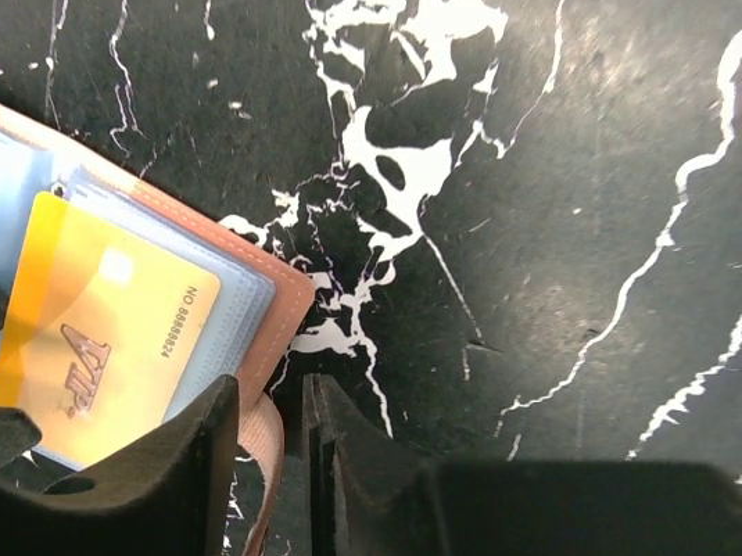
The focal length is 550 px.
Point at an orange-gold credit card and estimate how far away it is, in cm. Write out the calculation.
Pixel: (108, 311)
Edges: (9, 306), (176, 384)
Apparent size = sqrt((176 - 9)^2 + (384 - 306)^2) = 184 px
Physical size: about 5.4 cm
Depth = focal length * physical size / apparent size = 550 * 5.4 / 184 = 16.1 cm
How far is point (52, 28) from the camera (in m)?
0.14
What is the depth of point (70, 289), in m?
0.15
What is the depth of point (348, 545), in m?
0.07
